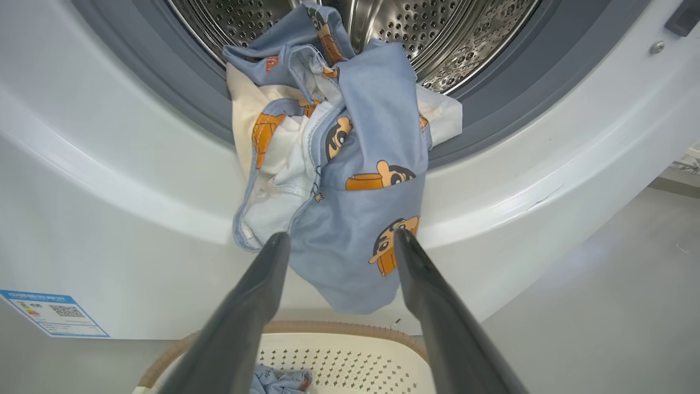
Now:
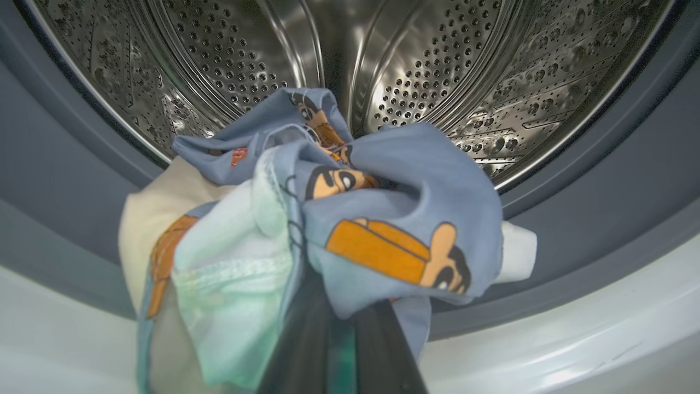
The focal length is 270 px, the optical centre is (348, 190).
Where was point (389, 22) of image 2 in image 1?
out of view
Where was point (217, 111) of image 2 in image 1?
hidden
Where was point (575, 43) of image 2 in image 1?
out of view
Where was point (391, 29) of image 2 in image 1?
out of view
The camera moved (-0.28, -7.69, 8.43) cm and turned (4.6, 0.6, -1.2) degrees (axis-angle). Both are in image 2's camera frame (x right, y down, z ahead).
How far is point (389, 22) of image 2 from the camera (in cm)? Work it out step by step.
Match in image 1: out of view, so can't triangulate
Depth ~ 32.6 cm
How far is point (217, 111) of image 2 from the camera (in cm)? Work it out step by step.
Match in image 1: hidden, so can't triangulate
Depth ~ 39.4 cm
